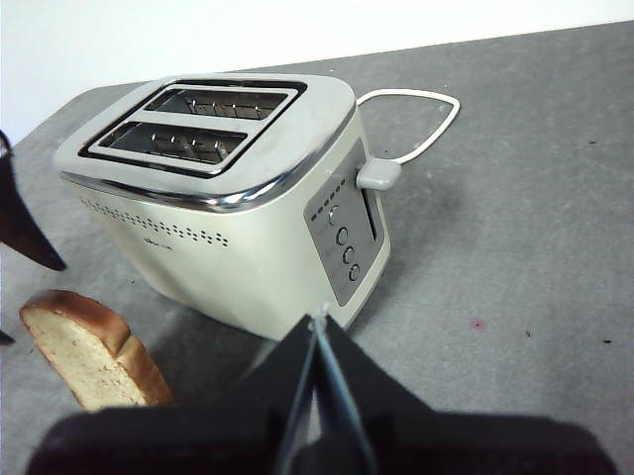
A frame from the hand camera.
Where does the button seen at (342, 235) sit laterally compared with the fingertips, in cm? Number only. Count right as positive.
+1.3
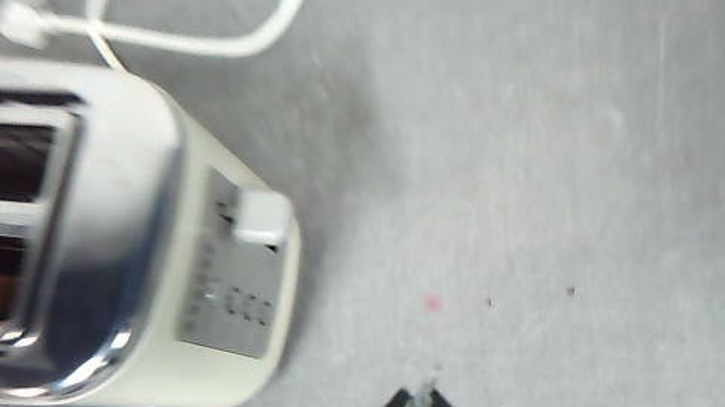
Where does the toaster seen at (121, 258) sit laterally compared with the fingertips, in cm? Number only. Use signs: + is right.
-12.7
